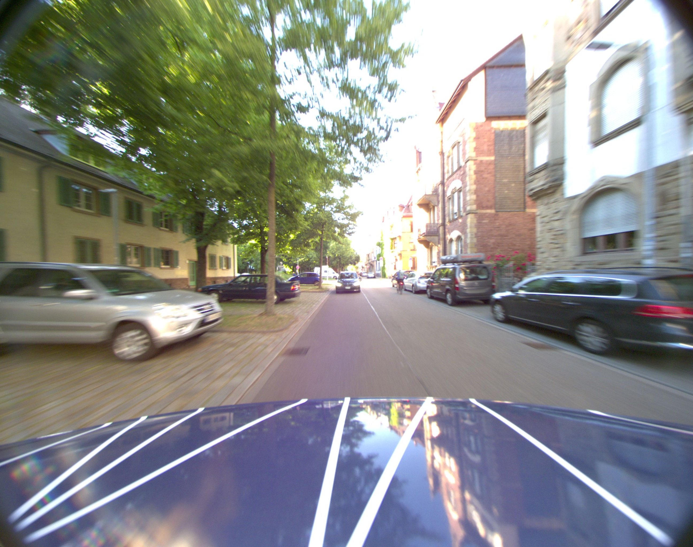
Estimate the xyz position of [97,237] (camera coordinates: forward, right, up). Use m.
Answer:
(13.03, -13.40, 2.06)

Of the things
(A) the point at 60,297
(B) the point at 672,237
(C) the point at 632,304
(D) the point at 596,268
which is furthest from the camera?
(D) the point at 596,268

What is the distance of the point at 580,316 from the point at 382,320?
503 cm

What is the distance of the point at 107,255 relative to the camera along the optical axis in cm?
1357

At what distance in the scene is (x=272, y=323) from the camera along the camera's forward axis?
722cm

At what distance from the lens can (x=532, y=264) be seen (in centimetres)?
1317

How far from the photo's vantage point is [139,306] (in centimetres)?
420

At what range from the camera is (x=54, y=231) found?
11.1m

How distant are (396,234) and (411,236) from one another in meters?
2.64

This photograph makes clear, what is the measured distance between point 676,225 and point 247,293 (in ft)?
46.0

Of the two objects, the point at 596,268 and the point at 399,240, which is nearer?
the point at 596,268

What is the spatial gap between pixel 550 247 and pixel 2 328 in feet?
49.1

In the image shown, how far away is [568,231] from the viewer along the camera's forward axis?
8953 mm

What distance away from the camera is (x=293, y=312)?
9.93 meters

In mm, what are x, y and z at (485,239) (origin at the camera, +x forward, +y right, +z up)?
(16046, 9050, 2395)

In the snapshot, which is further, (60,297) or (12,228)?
(12,228)

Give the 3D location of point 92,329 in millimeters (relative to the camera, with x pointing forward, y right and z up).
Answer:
(3856, -4040, -845)

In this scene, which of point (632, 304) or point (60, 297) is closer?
point (632, 304)

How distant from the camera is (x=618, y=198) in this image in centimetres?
747

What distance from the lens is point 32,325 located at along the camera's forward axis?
3.84 m

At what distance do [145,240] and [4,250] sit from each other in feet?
22.4

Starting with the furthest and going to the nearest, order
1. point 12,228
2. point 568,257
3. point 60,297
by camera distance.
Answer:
point 12,228 → point 568,257 → point 60,297

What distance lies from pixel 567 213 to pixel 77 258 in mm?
21761
